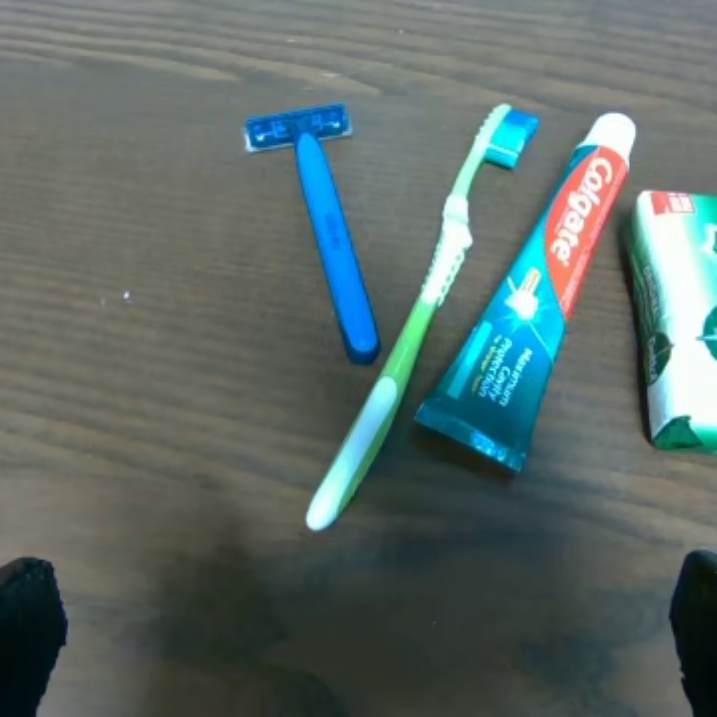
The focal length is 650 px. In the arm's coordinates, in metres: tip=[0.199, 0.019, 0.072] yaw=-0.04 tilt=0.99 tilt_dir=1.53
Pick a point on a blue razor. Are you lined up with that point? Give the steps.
Blue razor: at (295, 128)
Going straight down, the gripper lands at: (342, 655)
Gap right in the image ≈ -0.022 m
Gap up in the image ≈ 0.188 m
Image right, in the arm's axes = (cos(yaw), sin(yaw)) = (cos(-0.04), sin(-0.04)) = (0.999, -0.040)
Image up, in the arm's axes = (-sin(yaw), cos(yaw)) = (0.040, 0.999)
Move = gap right * image right + gap up * image up = -0.022 * (0.999, -0.040) + 0.188 * (0.040, 0.999) = (-0.014, 0.189) m
Goal = tip + move = (0.199, 0.019) + (-0.014, 0.189) = (0.185, 0.208) m
Length of the move = sqrt((-0.014)^2 + 0.189^2) = 0.190 m
Lined up (within 0.02 m)? 0.190 >= 0.02, so no
